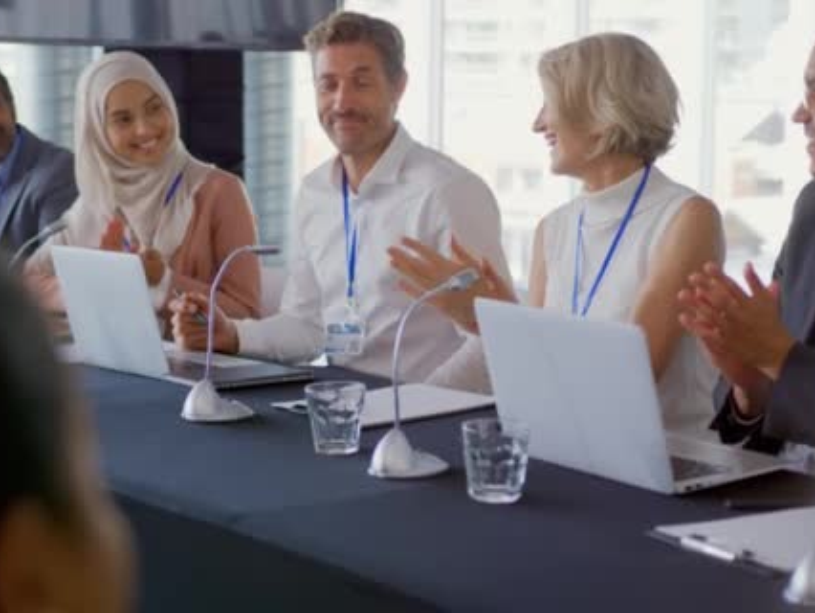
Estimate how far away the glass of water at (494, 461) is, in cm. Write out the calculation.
Edge pixels: (494, 417), (494, 504)
True size across the line of sight ≈ 11.3 cm
Size in the image = 504 - 417 = 87 px
Focal length ≈ 1520 px
Distance = focal length · true size / size in the image = 1520 · 11.3 / 87 = 197.4 cm
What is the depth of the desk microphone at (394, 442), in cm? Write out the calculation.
Edge pixels: (436, 285), (406, 479)
True size across the line of sight ≈ 27.7 cm
Size in the image = √((436 - 406)² + (479 - 285)²) = 196 px
Distance = focal length · true size / size in the image = 1520 · 27.7 / 196 = 214.8 cm
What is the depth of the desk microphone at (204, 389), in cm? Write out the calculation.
Edge pixels: (242, 246), (216, 422)
True size across the line of sight ≈ 30.1 cm
Size in the image = √((242 - 216)² + (422 - 246)²) = 178 px
Distance = focal length · true size / size in the image = 1520 · 30.1 / 178 = 257.0 cm
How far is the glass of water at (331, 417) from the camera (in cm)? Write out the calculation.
Edge pixels: (335, 380), (335, 455)
True size across the line of sight ≈ 11.4 cm
Size in the image = 455 - 380 = 75 px
Distance = focal length · true size / size in the image = 1520 · 11.4 / 75 = 231.0 cm
